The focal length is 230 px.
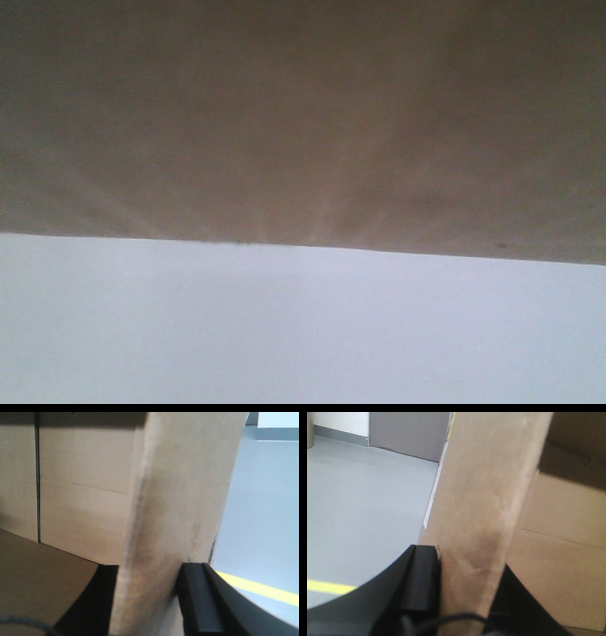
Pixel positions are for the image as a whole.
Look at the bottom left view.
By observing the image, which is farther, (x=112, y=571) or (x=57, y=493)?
(x=57, y=493)

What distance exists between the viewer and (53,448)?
37.8 centimetres

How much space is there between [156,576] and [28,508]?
0.40 m

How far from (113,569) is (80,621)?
0.03 metres

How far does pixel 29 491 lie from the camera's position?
1.341 feet

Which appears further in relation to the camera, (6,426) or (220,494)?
(6,426)

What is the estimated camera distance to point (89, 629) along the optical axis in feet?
0.23

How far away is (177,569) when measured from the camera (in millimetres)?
101

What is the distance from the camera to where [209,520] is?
0.15m

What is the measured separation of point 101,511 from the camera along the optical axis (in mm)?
355

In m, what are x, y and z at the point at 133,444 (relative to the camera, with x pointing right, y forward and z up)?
(-0.022, 0.317, 0.098)

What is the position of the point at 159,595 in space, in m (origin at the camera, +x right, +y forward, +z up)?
(0.004, 0.087, -0.030)

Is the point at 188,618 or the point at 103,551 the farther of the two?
the point at 103,551

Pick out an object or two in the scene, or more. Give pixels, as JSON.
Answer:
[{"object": "floor", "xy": [262, 514]}]

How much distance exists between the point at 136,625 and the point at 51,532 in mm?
366

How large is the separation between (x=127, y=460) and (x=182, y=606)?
0.26 meters

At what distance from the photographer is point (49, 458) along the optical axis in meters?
0.38

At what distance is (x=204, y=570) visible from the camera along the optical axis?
0.325 ft
